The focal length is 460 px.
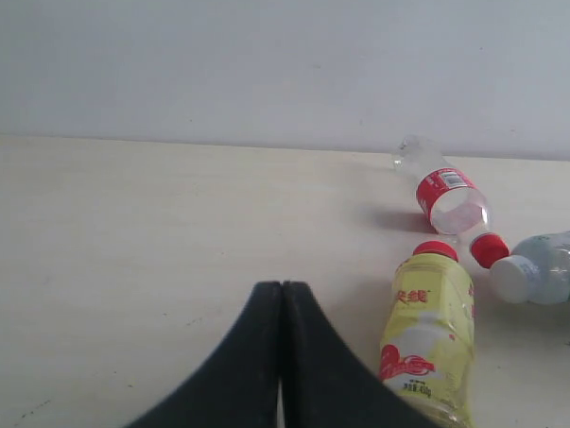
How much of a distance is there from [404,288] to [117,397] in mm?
219

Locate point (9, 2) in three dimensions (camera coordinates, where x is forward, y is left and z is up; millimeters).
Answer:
(545, 327, 252)

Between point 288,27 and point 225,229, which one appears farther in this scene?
point 288,27

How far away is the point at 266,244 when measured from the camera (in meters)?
0.482

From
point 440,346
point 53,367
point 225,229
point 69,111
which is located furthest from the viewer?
point 69,111

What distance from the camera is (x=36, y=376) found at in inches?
12.87

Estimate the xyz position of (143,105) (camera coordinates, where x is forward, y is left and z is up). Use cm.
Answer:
(63.8, 19.6, 15.0)

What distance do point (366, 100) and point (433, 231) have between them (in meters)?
0.239

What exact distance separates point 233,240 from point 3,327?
0.690 ft

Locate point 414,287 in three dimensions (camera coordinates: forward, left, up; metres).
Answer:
(0.361, -0.099, -0.056)

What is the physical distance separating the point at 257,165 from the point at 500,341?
1.196ft

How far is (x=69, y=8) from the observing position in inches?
21.91

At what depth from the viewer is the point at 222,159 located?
64.2 centimetres

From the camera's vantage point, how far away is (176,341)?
364 mm

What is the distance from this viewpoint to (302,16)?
1.961 ft

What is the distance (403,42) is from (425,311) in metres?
0.435

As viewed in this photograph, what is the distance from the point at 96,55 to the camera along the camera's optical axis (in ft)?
1.945

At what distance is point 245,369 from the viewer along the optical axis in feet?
0.254

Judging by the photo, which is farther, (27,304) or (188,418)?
(27,304)

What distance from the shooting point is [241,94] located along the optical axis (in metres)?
0.648

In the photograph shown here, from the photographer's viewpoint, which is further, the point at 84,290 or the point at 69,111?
the point at 69,111

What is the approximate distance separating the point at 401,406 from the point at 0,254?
45.3 centimetres

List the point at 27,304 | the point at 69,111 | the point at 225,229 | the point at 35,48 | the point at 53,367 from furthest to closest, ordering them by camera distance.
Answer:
1. the point at 69,111
2. the point at 35,48
3. the point at 225,229
4. the point at 27,304
5. the point at 53,367
